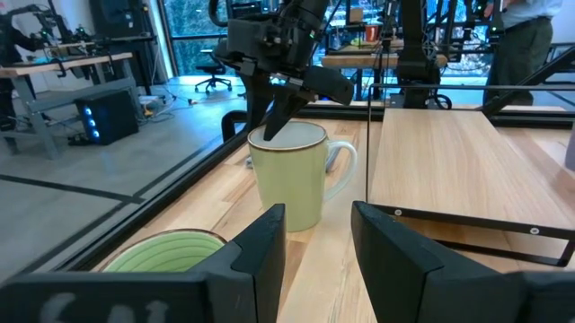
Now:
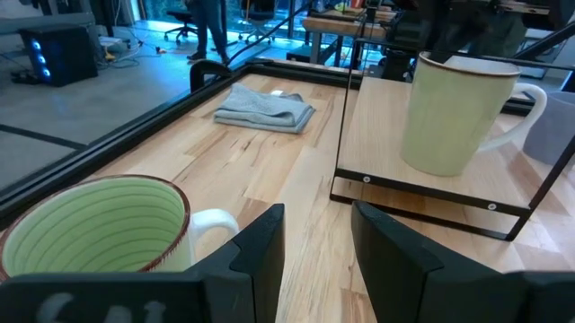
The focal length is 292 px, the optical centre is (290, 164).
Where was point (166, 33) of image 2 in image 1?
[196, 86]
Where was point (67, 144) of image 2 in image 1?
[115, 197]
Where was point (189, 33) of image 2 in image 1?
[216, 83]
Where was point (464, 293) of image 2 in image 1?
on the gripper
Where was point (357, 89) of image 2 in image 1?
[380, 121]
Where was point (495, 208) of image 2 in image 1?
[538, 232]
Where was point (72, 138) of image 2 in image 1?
[119, 191]
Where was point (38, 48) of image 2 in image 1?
[89, 113]
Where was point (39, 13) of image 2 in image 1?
[90, 84]
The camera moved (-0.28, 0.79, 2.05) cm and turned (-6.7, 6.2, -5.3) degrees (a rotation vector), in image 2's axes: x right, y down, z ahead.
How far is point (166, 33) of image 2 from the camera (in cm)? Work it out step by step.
Same point in image 1: (196, 86)
Lens distortion: small
Without the rotation = (196, 86) rotated by (6.7, -6.2, 5.3) degrees = (165, 33)
Shift in x = 165 - 166 = -1 px, too small to triangulate
Estimated depth ≈ 475.3 cm
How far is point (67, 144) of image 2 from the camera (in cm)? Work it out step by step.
Same point in image 1: (115, 197)
Lens distortion: small
Without the rotation = (115, 197) rotated by (6.7, -6.2, 5.3) degrees = (69, 145)
Shift in x = 69 - 67 = 2 px, too small to triangulate
Estimated depth ≈ 198.6 cm
